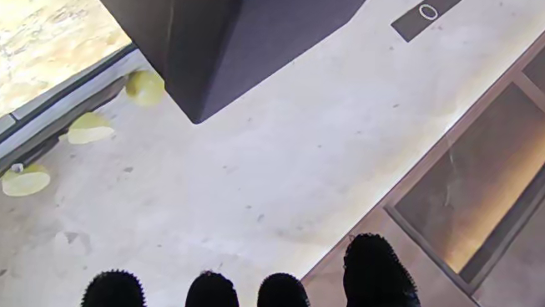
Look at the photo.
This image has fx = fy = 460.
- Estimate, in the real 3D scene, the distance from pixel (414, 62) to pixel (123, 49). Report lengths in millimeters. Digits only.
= 375
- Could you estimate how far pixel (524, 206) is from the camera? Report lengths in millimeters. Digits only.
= 558
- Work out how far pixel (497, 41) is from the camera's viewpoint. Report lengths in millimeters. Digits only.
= 685
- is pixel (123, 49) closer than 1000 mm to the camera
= yes
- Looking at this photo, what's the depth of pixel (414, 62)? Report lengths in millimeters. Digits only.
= 633
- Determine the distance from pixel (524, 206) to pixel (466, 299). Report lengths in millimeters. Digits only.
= 157
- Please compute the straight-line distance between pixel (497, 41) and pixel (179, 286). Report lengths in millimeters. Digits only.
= 580
